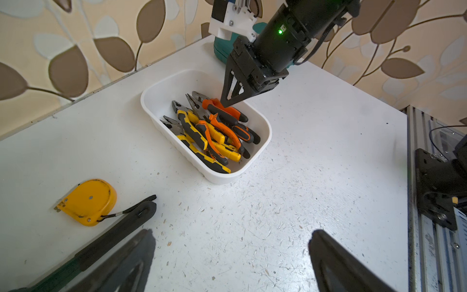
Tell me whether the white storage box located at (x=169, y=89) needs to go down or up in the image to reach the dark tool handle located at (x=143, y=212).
Down.
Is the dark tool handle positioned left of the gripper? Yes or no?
Yes.
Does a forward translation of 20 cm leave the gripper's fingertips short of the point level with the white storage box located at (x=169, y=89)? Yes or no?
Yes.
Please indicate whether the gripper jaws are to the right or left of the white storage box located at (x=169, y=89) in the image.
Right.
